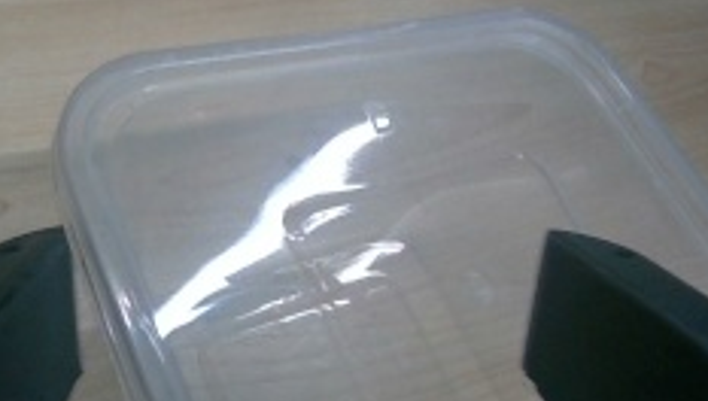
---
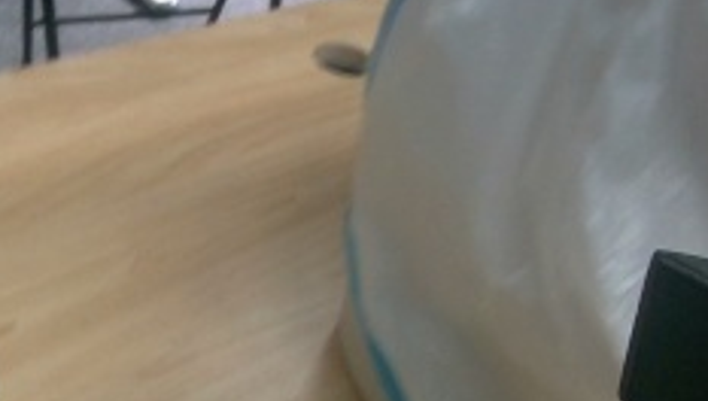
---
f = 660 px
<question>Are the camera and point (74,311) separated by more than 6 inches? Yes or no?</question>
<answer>yes</answer>
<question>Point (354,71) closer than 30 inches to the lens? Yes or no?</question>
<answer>yes</answer>
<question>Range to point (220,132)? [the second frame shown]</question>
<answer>Close to 16.7 inches.</answer>
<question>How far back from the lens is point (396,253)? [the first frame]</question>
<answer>Approximately 7.2 inches.</answer>
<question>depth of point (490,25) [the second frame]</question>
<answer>6.4 inches.</answer>
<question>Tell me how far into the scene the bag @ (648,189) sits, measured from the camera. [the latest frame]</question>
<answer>Somewhere near 5.9 inches.</answer>
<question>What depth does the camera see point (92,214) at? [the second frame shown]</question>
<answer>I'd say 13.5 inches.</answer>
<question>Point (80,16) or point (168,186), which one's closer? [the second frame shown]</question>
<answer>Point (168,186) is nearer the lens.</answer>
